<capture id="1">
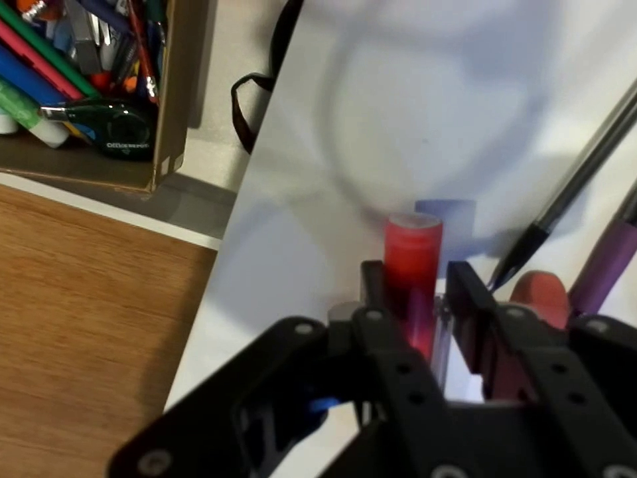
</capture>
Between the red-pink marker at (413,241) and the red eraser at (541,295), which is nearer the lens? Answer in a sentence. I'd say the red-pink marker.
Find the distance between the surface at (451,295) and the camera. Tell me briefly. Around 170 mm.
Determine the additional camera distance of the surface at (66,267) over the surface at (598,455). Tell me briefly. Something like 912 mm.
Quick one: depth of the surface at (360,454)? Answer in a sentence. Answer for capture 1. It's about 84 mm away.
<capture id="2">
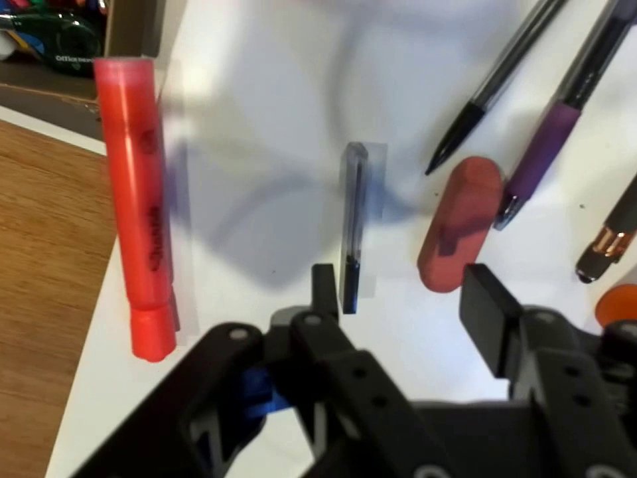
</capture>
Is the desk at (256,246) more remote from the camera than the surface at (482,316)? yes
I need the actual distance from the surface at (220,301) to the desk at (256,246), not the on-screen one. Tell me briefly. Roughly 32 mm.
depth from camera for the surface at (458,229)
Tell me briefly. Somewhere near 200 mm.
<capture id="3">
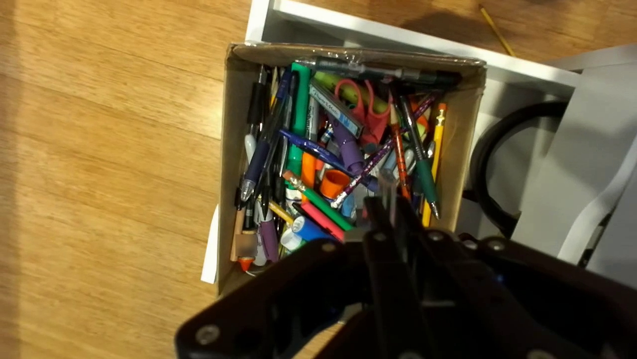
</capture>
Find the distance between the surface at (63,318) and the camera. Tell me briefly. Close to 1108 mm.
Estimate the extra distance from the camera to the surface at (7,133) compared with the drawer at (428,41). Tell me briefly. 625 mm farther.
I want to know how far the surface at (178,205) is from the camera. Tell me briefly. Maybe 960 mm.
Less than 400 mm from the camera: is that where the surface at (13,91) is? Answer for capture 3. no
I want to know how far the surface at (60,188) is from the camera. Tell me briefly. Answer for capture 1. 443 mm from the camera.
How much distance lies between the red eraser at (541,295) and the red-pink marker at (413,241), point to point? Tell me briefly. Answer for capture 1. Looks like 71 mm.
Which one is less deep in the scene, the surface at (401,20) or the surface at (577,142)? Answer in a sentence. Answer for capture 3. The surface at (577,142) sits closer.
